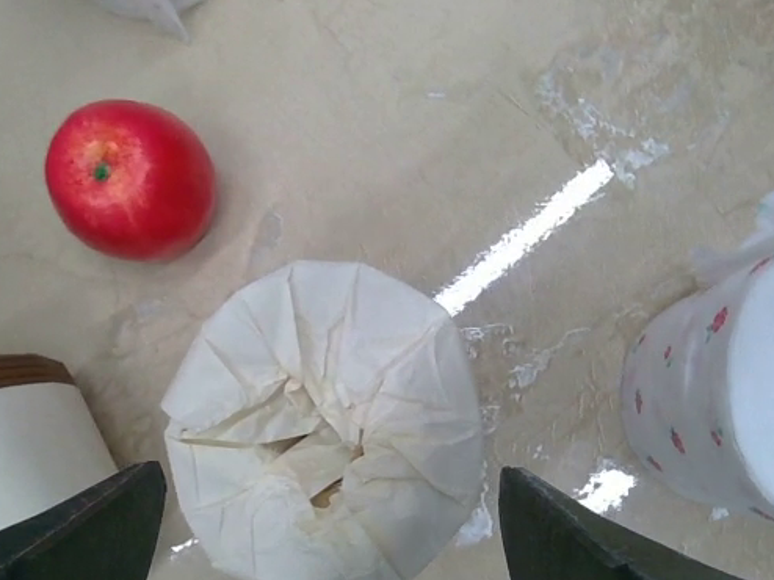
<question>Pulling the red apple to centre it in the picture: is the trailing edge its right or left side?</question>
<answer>left</answer>
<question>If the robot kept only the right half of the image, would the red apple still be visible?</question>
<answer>no</answer>
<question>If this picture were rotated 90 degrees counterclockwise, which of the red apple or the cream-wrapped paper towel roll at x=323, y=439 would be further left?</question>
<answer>the red apple</answer>
